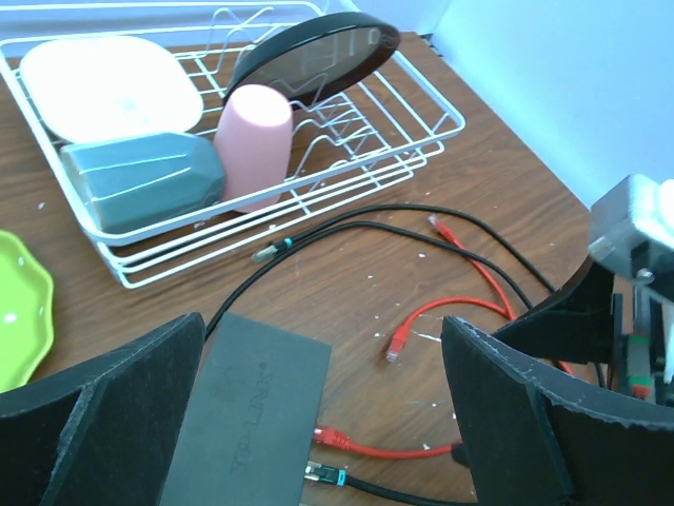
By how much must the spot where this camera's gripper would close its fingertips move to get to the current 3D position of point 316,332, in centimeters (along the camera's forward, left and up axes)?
(24.8, 1.8, -4.9)

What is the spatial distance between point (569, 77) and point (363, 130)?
40.1 centimetres

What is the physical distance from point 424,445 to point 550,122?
25.03 inches

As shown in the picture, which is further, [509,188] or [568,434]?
[509,188]

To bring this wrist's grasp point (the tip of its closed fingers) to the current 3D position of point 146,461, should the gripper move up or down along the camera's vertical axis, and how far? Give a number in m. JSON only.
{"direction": "down", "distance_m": 0.028}

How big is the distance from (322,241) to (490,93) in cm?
56.9

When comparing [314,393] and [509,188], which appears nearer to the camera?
[314,393]

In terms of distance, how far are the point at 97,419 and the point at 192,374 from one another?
5.4 centimetres

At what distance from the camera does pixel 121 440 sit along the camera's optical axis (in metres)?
0.093

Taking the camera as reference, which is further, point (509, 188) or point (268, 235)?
point (509, 188)

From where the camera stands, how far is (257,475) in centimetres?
29.3

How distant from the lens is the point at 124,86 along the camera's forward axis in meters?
0.416

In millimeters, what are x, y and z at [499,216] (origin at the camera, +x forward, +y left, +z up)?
(590, -225, 57)

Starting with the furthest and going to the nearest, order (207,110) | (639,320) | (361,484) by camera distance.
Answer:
1. (207,110)
2. (361,484)
3. (639,320)

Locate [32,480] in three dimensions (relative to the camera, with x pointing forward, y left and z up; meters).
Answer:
(0.066, 0.050, -0.036)

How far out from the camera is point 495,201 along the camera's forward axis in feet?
1.983

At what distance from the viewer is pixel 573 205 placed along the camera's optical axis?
0.674m

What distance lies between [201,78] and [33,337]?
1.148 ft

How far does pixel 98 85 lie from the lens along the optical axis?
40.2 centimetres

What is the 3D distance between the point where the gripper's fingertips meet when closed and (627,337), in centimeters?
14.1

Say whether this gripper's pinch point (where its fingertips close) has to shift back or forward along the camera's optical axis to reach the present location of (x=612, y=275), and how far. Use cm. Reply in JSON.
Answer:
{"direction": "forward", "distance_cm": 8.6}

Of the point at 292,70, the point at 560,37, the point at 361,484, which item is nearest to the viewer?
the point at 361,484

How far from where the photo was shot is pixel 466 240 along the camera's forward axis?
538mm

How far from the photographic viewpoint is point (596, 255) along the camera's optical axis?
16.4 cm

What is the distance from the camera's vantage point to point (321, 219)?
1.553ft

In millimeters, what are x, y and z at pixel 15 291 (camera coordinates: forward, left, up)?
(318, 257, -27)

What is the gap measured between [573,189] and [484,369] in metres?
0.768
